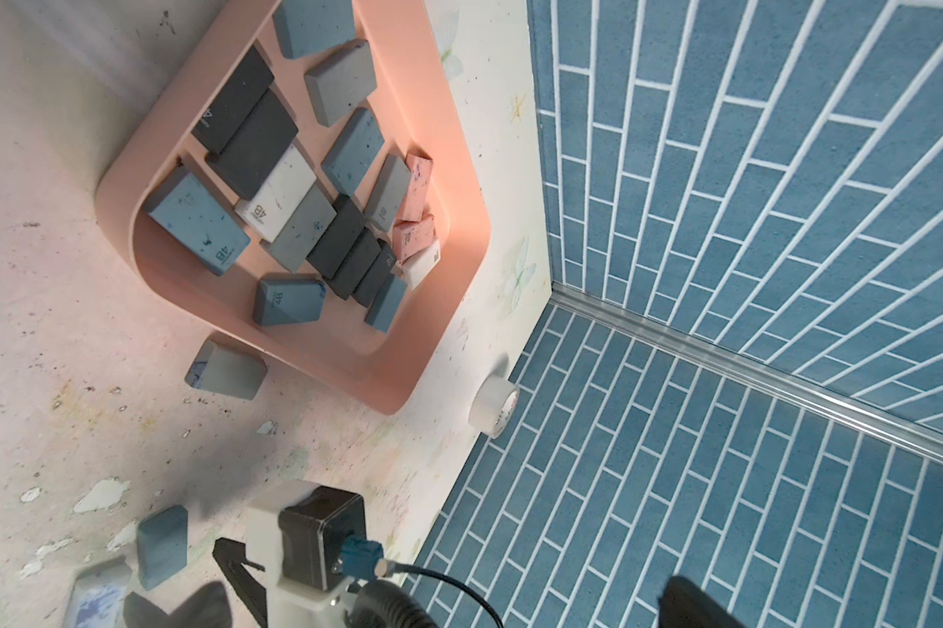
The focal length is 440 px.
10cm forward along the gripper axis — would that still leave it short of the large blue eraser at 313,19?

Yes.

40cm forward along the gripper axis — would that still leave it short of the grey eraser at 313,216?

No.

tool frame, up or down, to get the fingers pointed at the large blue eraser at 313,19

Up.

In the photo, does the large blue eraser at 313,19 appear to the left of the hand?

Yes.

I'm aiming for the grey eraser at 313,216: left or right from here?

Left.

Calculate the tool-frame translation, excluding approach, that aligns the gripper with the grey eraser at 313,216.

Left: 7.7cm; up: 3.2cm.

